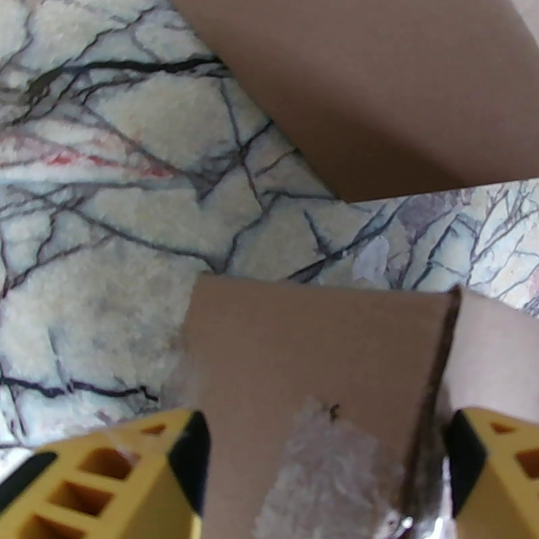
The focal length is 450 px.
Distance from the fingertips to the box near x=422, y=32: 5.2 inches.
